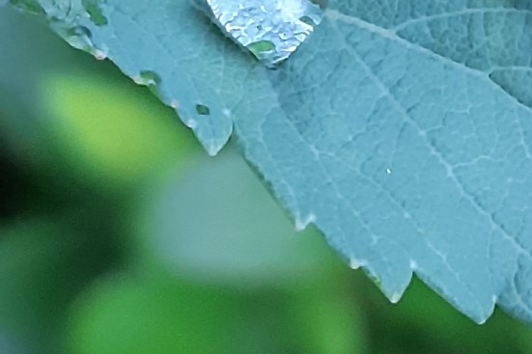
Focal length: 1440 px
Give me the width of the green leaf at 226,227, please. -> Something like 1.7 centimetres.
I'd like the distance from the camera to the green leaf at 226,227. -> Around 20.2 centimetres.
